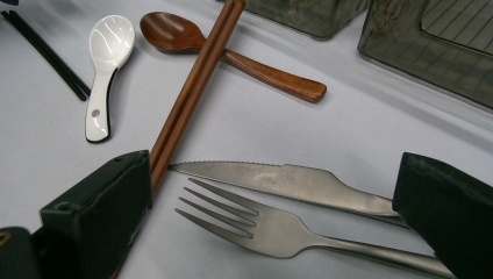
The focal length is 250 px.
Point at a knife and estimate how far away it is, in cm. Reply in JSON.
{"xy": [311, 185], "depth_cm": 13.6}
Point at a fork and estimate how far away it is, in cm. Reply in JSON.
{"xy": [278, 236], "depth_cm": 12.2}
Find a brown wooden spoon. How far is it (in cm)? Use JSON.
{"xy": [171, 33], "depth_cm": 22.1}
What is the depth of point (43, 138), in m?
0.184
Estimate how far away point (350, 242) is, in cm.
11.6
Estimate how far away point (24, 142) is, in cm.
18.4
